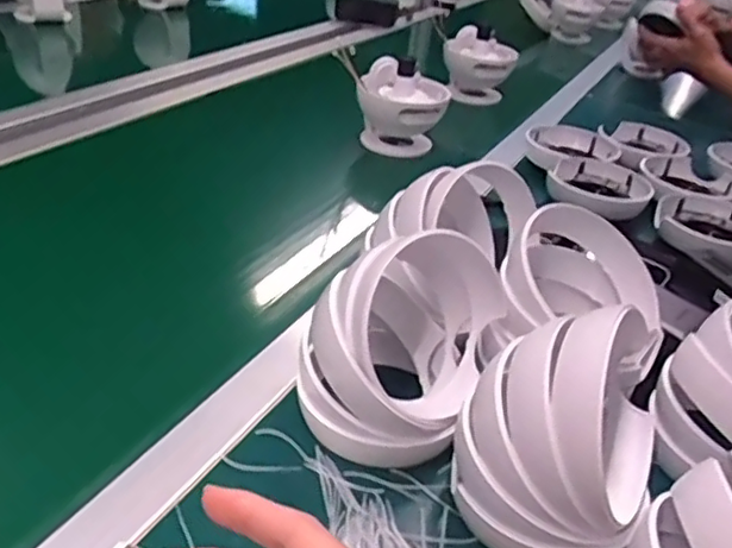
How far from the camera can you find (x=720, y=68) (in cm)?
134.6

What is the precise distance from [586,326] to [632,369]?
0.100 metres

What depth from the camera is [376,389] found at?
0.416 metres

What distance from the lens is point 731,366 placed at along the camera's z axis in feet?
1.409

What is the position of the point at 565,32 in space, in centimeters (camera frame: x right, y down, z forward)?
(49.6, -59.9, 178.3)

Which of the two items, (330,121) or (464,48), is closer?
(330,121)

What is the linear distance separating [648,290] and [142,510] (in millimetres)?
377

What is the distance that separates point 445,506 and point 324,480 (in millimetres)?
75

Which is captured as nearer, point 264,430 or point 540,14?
point 264,430

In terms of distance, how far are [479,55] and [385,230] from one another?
0.722 m

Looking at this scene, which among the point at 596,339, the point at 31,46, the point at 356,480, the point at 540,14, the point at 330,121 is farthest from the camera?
the point at 540,14

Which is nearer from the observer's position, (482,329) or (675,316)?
(482,329)

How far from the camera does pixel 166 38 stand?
1535 millimetres

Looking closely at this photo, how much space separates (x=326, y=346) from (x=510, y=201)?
0.802 feet

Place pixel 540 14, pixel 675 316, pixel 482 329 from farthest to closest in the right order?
pixel 540 14, pixel 675 316, pixel 482 329

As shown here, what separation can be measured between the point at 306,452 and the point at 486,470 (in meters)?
0.121

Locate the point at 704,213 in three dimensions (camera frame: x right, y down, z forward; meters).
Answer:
(0.386, -0.069, 0.819)

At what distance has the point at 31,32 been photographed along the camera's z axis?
1.304 m

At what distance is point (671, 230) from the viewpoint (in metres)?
0.736

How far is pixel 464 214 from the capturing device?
609mm

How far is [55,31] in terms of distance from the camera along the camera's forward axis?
130.3 cm

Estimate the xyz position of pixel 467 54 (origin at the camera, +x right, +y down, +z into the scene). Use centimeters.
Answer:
(16.6, -36.1, 118.1)

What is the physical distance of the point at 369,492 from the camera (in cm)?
43.3
